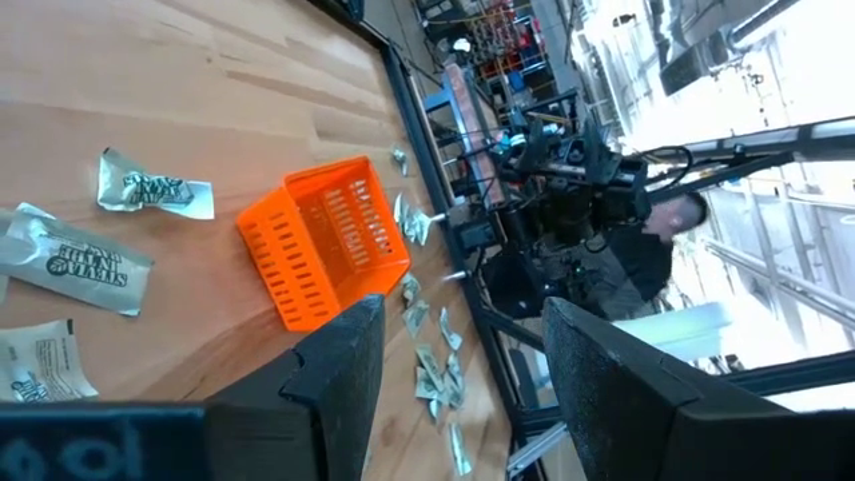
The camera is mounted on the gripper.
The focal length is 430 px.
Prompt: Is the fingertip distance to the orange bin @ 349,255 shorter than 0.5 metres? Reply YES or NO.
Response: YES

